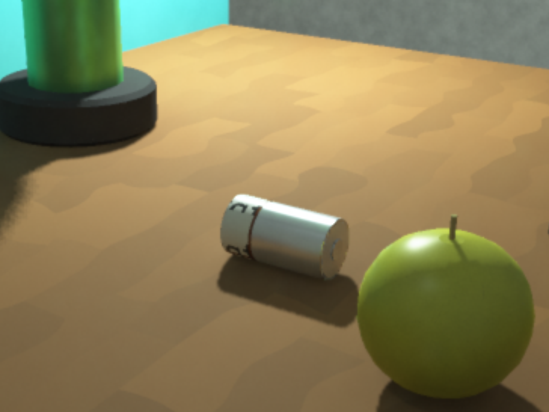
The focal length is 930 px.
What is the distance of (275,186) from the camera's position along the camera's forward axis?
610mm

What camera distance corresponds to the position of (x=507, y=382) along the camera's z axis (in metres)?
0.397

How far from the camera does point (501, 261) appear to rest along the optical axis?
14.39 inches

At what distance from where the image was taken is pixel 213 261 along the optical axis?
0.501 meters

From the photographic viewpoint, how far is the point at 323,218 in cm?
47.6

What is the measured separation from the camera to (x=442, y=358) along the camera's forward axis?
0.353 m

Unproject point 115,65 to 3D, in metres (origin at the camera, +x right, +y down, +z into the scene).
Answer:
(-0.119, -0.105, 0.696)

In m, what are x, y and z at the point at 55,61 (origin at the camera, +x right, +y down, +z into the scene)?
(-0.159, -0.105, 0.673)

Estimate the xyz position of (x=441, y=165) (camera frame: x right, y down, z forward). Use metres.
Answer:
(0.117, -0.029, 0.655)

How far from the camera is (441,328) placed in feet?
1.148

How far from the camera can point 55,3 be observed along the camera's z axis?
657mm

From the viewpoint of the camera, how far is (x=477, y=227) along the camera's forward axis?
55.4cm
